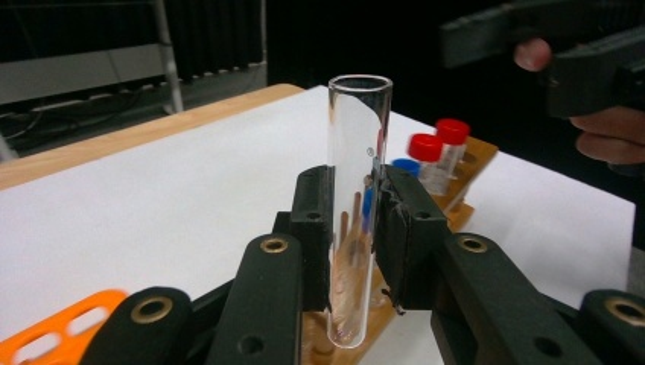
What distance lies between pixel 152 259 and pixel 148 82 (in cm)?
214.1

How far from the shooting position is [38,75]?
1342 mm

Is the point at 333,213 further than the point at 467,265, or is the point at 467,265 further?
the point at 333,213

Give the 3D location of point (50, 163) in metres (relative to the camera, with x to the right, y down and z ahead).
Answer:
(-0.332, -0.024, 0.400)

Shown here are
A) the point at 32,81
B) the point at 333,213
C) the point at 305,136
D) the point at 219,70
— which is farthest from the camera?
the point at 219,70

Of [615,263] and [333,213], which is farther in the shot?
[615,263]

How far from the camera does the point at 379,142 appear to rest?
0.077m

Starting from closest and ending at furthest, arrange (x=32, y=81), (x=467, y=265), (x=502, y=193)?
(x=467, y=265) < (x=502, y=193) < (x=32, y=81)

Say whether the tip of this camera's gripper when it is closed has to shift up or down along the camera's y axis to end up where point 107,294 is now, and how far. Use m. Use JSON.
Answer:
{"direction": "down", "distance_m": 0.057}

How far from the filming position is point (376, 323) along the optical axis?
227mm

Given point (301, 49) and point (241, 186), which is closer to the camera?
point (241, 186)

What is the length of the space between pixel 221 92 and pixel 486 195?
2157 millimetres

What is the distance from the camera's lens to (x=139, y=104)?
1.934m

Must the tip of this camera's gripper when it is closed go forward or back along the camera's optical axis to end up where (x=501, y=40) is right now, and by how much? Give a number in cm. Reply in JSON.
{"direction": "forward", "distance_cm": 8.6}

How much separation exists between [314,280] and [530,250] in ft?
1.038

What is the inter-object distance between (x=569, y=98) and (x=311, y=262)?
0.376 feet

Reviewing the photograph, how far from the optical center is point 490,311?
0.170ft

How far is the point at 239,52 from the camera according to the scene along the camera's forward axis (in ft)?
8.093

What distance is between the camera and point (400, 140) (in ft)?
1.584

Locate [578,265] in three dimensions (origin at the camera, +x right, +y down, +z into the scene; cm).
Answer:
(24.1, 7.7, 30.8)

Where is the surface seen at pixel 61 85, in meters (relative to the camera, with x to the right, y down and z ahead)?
(-1.129, -0.422, 1.416)

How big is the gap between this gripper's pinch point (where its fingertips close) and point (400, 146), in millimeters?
374

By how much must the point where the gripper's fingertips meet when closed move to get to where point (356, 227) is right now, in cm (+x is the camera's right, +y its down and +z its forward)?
(-0.1, 0.4, -2.7)

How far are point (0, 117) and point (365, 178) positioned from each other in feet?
7.487

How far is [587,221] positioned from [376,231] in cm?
38.9

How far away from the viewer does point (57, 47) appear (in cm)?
156.0

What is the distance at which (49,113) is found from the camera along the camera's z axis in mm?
1746
